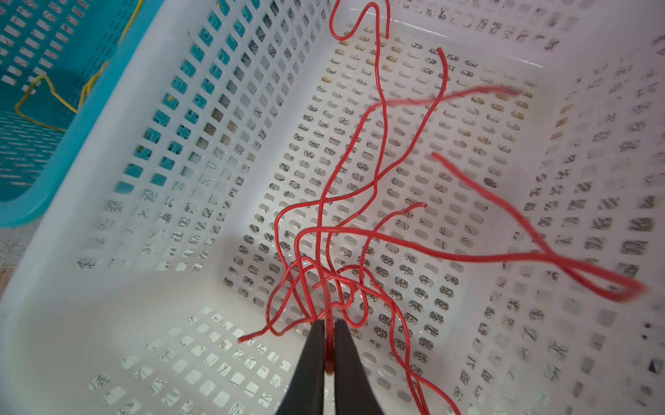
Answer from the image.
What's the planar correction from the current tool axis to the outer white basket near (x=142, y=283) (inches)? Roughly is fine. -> To center the outer white basket near (x=142, y=283) on the tool axis, the gripper moves 5 inches to the left and 1 inch down.
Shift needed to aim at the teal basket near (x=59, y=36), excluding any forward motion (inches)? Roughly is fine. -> Correction is 11 inches to the left and 5 inches up.
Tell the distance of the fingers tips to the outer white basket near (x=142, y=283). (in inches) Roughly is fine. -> About 5 inches straight-line.
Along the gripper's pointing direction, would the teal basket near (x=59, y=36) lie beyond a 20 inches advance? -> nope
